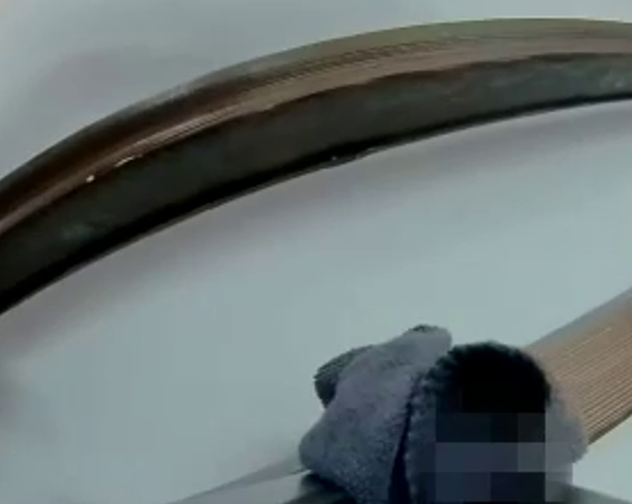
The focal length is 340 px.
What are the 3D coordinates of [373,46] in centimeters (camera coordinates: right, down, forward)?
(2.5, -11.4, 17.9)

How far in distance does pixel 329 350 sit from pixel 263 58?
0.16 m

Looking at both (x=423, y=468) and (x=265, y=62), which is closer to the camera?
(x=423, y=468)

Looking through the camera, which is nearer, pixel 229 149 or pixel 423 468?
pixel 423 468

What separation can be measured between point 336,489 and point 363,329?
0.10m

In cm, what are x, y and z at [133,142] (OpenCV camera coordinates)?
(-9.1, -5.4, 17.1)

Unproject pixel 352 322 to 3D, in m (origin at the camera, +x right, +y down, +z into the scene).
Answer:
(0.018, 0.037, 0.180)

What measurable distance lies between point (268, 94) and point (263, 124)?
14 mm

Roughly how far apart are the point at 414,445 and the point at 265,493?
0.04m

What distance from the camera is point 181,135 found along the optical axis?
0.17m

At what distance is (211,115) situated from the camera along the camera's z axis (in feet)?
0.56

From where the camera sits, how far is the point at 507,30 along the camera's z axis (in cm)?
18.3

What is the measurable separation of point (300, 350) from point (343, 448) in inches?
3.73

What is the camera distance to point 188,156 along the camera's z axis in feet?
0.58

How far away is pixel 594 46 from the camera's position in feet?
0.58

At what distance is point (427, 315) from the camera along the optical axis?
0.18m

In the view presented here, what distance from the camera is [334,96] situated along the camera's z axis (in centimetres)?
17.3

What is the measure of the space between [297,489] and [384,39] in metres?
0.21

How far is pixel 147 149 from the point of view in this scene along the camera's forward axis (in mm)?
169

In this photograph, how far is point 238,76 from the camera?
0.18 metres

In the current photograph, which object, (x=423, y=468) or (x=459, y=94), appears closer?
(x=423, y=468)
